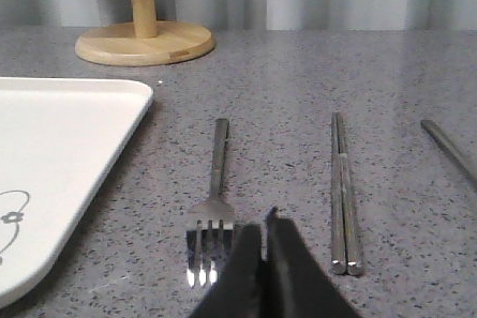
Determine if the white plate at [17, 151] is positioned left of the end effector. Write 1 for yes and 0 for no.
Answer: 1
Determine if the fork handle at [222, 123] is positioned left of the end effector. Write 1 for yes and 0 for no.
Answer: 1
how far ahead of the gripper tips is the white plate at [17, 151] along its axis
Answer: 0.228 meters from the fingertips.
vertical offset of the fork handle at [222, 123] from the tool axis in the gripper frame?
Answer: For the arm to point straight at the fork handle at [222, 123], its up/down shift in gripper coordinates is 0.073 meters down.
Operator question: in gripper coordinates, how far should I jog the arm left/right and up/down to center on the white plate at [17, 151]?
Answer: Move 0.167 meters to the left and 0.076 meters down.
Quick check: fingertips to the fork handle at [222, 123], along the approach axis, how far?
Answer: Looks like 0.273 meters.
